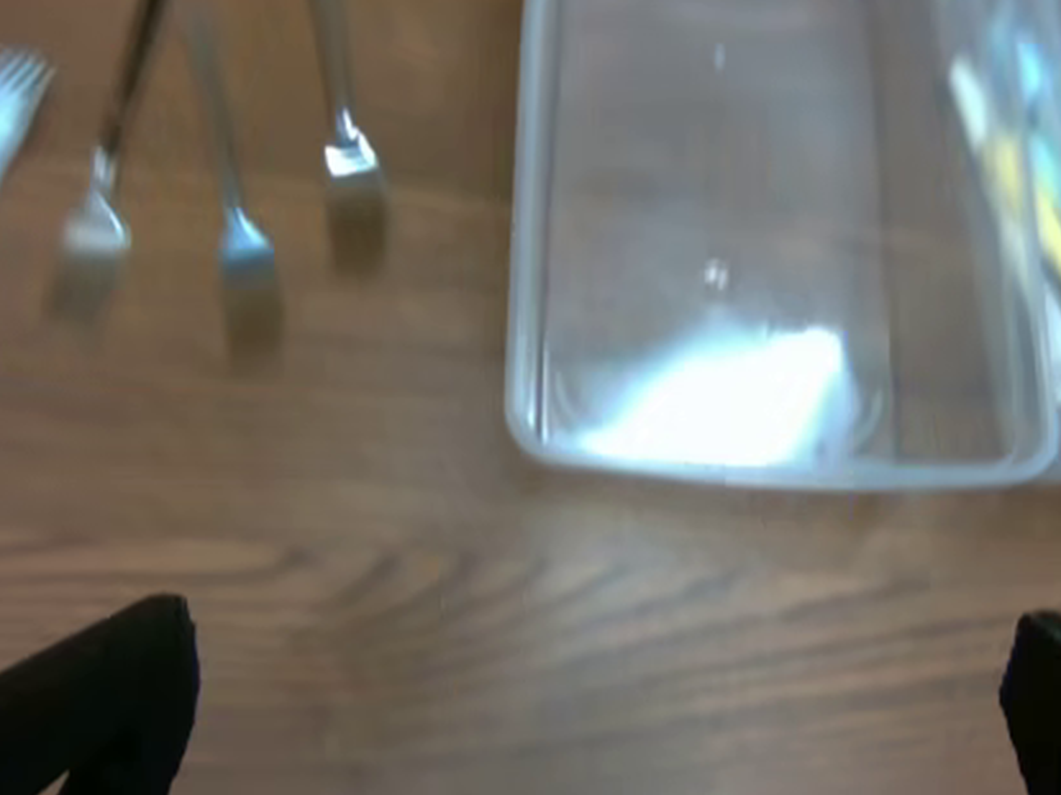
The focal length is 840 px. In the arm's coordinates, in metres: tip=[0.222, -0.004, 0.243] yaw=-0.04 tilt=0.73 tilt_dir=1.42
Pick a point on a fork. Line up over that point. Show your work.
Fork: at (1, 93)
Spot straight below the gripper: (533, 592)
Offset right in the image ≈ -0.243 m
Offset up in the image ≈ 0.207 m
Image right, in the arm's axes = (cos(yaw), sin(yaw)) = (cos(-0.04), sin(-0.04)) = (0.999, -0.040)
Image up, in the arm's axes = (-sin(yaw), cos(yaw)) = (0.040, 0.999)
Move = offset right × image right + offset up × image up = -0.243 × (0.999, -0.040) + 0.207 × (0.040, 0.999) = (-0.234, 0.217) m
New position = tip + move = (0.222, -0.004) + (-0.234, 0.217) = (-0.012, 0.213) m
Length of the move = √((-0.234)² + 0.217²) = 0.319 m
Lined up before the move (within 0.02 m)? 0.319 ≥ 0.02, so no
